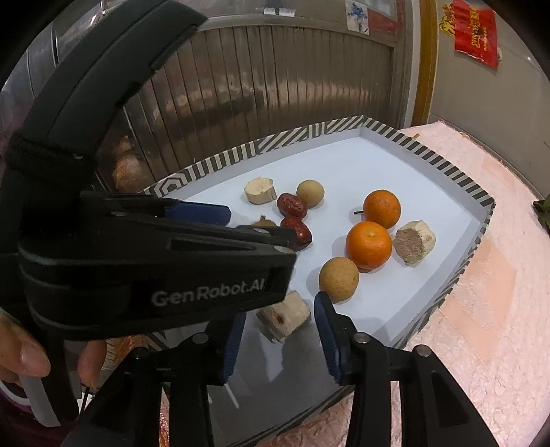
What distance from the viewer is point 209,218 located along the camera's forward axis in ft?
0.51

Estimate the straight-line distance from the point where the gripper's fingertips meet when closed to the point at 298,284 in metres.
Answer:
0.02

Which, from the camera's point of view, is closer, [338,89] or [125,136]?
[125,136]

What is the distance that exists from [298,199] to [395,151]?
186 mm

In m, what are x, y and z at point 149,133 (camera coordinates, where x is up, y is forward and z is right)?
(0.158, 0.233, -0.182)

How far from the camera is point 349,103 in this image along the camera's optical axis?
1.302 feet

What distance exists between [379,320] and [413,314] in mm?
28

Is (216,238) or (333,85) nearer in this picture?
(216,238)

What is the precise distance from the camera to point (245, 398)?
0.330 feet

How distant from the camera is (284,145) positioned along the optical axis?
233mm

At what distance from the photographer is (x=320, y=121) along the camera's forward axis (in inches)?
15.63

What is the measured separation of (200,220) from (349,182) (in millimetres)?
157

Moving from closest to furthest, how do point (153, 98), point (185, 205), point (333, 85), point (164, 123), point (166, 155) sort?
point (185, 205) → point (153, 98) → point (164, 123) → point (166, 155) → point (333, 85)

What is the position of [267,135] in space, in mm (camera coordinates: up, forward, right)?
(201, 356, -17)

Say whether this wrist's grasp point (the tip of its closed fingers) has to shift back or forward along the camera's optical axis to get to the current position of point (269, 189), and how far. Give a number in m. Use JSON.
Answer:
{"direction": "forward", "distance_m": 0.059}

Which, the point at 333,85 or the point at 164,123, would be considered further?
the point at 333,85

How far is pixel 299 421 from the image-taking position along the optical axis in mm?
68

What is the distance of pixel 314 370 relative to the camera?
108mm

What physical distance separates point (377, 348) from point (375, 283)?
8.1 centimetres

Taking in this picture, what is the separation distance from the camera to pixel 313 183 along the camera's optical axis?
0.18 m

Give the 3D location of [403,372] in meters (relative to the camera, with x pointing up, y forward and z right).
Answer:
(-0.049, 0.059, 0.048)

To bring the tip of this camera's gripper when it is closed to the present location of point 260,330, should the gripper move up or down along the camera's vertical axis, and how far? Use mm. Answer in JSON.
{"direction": "down", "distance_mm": 19}

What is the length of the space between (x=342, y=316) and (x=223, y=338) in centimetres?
5.4

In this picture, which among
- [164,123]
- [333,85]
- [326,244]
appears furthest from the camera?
[333,85]

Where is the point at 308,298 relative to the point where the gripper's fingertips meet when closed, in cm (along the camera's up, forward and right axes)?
(0.0, 0.9, 2.0)

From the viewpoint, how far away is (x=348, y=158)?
243mm

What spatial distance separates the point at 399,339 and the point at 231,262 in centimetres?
11.3
